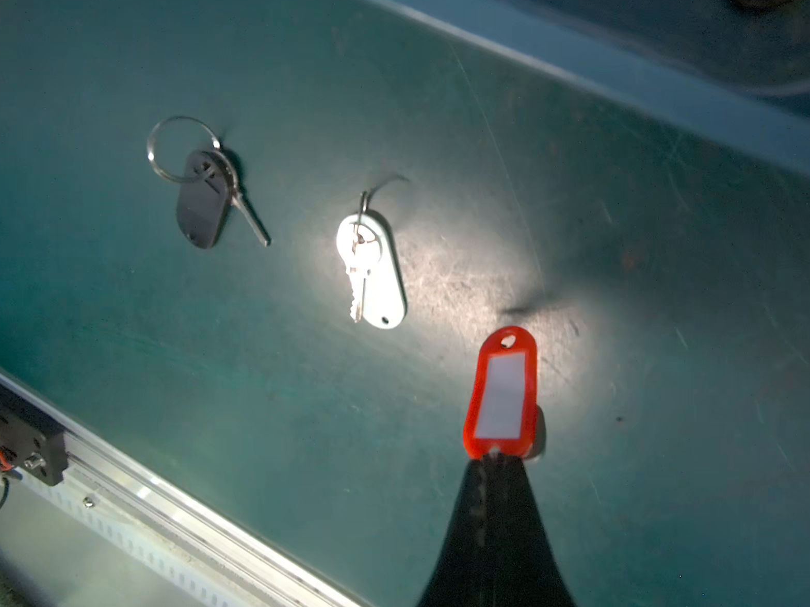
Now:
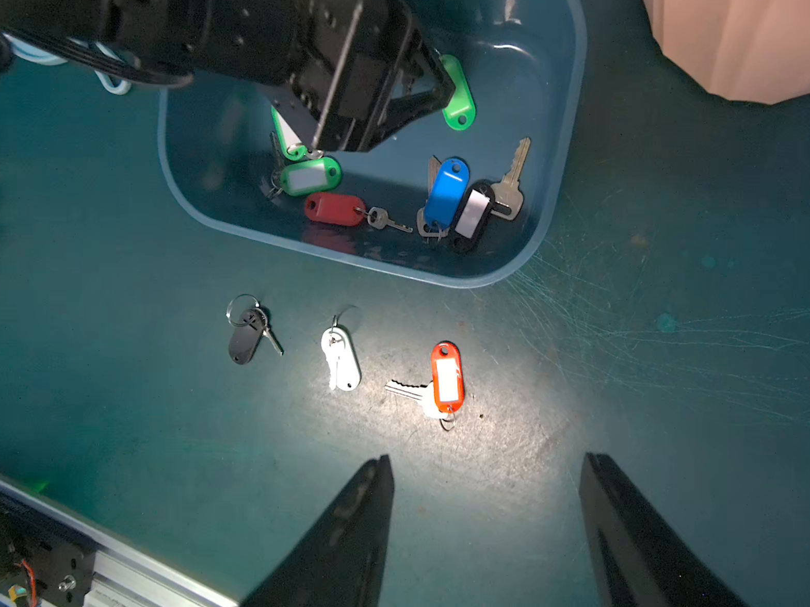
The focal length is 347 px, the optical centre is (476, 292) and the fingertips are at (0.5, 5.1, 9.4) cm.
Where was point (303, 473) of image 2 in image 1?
[314, 418]
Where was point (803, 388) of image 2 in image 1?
out of view
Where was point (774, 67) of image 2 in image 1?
out of view
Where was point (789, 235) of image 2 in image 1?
out of view
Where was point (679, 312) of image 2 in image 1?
out of view
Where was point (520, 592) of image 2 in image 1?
out of view
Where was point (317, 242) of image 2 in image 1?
out of view
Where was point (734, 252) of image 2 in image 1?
out of view
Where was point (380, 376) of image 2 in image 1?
[442, 317]
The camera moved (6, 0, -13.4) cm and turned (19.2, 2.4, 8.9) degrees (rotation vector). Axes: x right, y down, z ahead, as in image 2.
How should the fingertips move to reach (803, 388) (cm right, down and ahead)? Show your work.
In image 1: out of view, so can't triangulate
Depth ≈ 22.5 cm
Right of the camera ≈ 21.2 cm
Down from the camera ≈ 5.8 cm
From the fingertips = (right, down, depth) − fingertips = (21.2, 5.8, 22.5) − (0.5, 5.1, 9.4) = (20.7, 0.7, 13.1) cm
Would the fingertips close on that exact spot? no
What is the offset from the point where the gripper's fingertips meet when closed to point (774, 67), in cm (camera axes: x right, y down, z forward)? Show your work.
In image 1: out of view, so can't triangulate
Depth ≈ 16.5 cm
Right of the camera ≈ 14.2 cm
Down from the camera ≈ -10.0 cm
From the fingertips = (right, down, depth) − fingertips = (14.2, -10.0, 16.5) − (0.5, 5.1, 9.4) = (13.7, -15.1, 7.1) cm
Would the fingertips close on that exact spot? no
